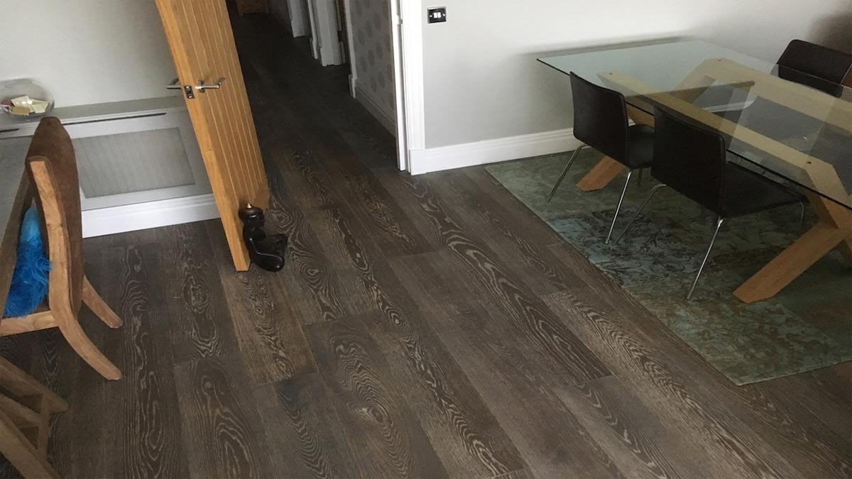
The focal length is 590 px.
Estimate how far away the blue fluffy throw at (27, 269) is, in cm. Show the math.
Edges: (35, 206), (13, 317)
Actual size ≈ 34.9 cm
Size in the image = sqrt((35 - 13)^2 + (317 - 206)^2) = 113 px
Distance from the camera = focal length * actual size / size in the image = 590 * 34.9 / 113 = 182.2 cm
